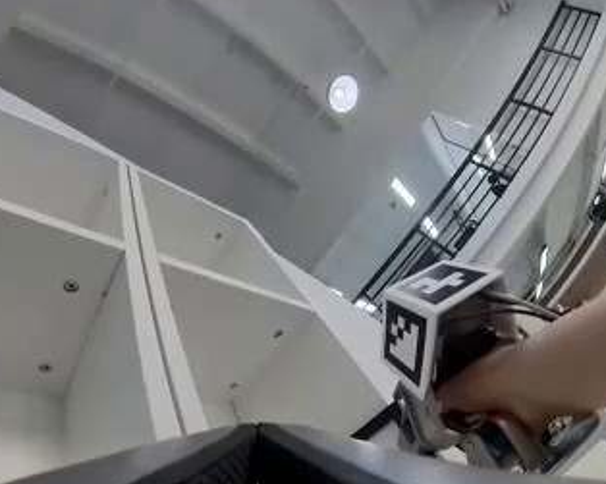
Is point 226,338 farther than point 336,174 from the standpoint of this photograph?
No

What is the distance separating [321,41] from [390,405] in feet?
14.228

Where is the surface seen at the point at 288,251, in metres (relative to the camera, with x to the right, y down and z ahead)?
(-0.241, 0.159, 4.932)

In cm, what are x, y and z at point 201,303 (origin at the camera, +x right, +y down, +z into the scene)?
(-11.4, 6.9, 31.0)

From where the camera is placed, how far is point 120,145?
3.015 meters

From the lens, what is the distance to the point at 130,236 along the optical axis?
259 mm

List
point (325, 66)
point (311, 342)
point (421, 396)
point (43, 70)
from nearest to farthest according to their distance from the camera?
1. point (421, 396)
2. point (311, 342)
3. point (43, 70)
4. point (325, 66)

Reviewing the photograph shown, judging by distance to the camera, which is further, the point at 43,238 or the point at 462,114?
the point at 462,114

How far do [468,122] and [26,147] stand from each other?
5.522 meters

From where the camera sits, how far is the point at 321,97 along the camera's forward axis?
12.968ft

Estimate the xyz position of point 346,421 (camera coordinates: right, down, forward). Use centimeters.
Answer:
(6.2, 22.8, 33.2)

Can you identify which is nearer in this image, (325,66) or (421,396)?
(421,396)

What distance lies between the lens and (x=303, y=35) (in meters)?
3.451

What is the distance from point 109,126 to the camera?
2.859 metres

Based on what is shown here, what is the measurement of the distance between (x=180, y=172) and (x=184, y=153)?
0.253 meters

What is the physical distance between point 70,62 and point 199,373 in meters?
3.713

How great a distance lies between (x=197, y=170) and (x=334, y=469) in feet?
12.902

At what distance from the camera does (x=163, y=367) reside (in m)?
0.152

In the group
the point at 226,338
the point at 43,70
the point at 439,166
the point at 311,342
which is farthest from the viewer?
the point at 439,166

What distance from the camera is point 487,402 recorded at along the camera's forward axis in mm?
169

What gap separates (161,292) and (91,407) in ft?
0.407

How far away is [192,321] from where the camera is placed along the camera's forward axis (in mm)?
316

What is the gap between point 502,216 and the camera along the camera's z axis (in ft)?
12.509
